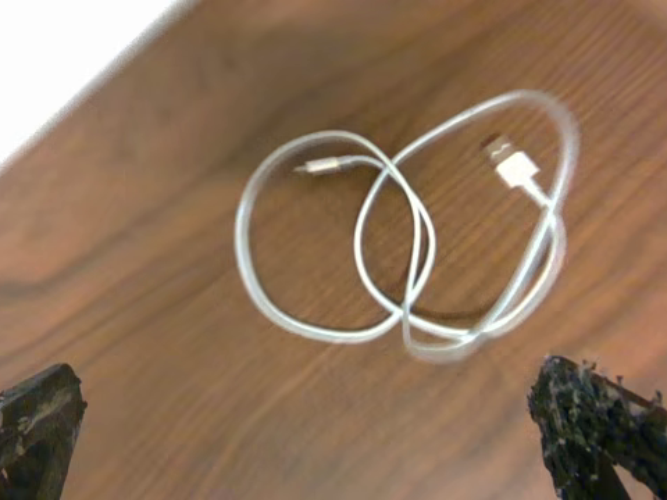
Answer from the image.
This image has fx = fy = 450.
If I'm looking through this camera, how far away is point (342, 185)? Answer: Close to 265mm.
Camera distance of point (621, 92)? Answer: It's about 258mm away.
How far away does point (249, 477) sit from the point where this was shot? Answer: Maybe 242mm.
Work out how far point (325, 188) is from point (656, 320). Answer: Looks like 182mm.
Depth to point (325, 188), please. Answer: Roughly 266mm.
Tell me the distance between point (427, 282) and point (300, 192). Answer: It comes to 89mm.
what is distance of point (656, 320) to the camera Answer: It's roughly 236mm from the lens.
